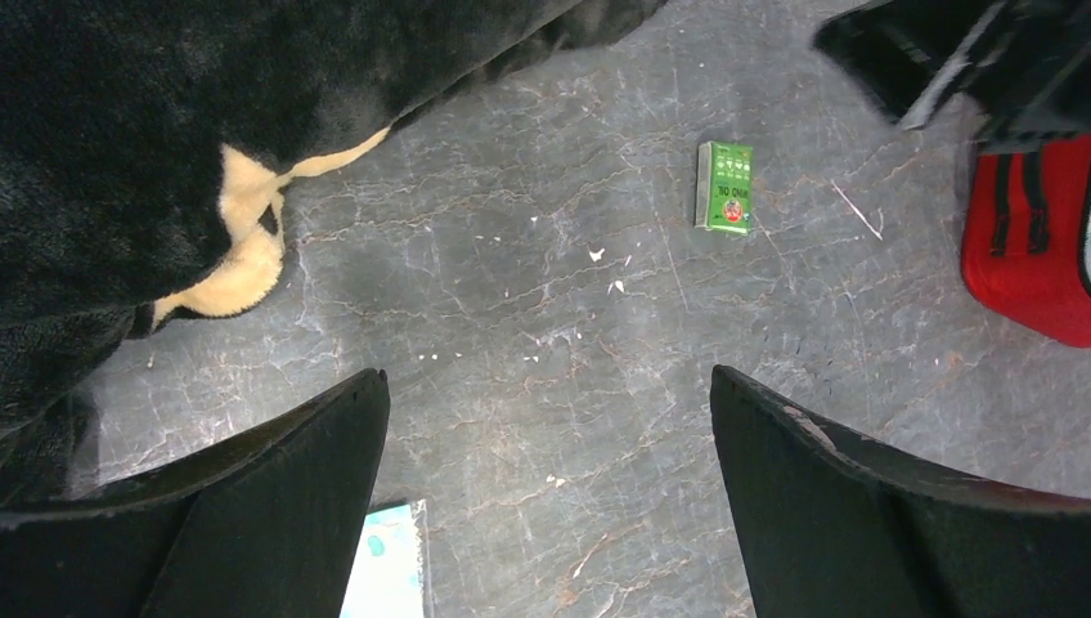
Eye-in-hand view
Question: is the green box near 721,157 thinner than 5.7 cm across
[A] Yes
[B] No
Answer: A

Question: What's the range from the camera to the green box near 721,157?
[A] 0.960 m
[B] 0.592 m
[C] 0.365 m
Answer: C

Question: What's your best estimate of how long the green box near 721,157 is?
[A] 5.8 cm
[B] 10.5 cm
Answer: A

